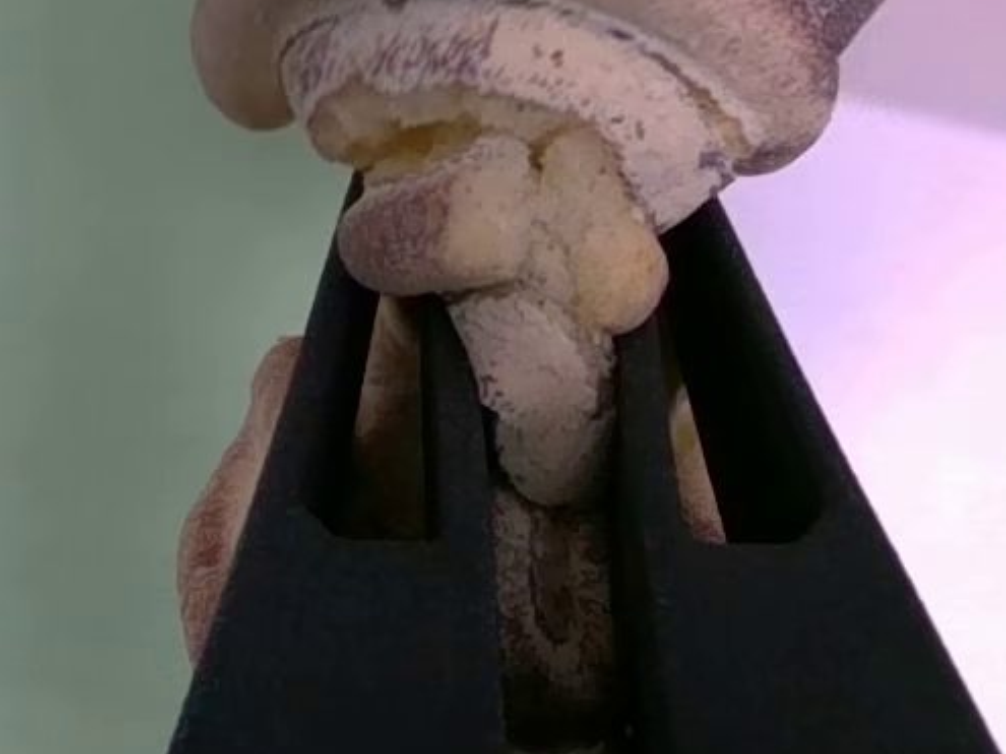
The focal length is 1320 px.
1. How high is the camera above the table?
~26.8cm
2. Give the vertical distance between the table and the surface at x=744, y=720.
~19.7cm
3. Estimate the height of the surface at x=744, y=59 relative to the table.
~17.7cm
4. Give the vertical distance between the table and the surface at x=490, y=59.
~18.0cm
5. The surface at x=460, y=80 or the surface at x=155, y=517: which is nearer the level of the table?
The surface at x=155, y=517
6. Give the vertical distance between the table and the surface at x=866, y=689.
~19.6cm
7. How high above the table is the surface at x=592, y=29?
~17.9cm
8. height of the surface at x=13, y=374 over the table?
~0.0cm
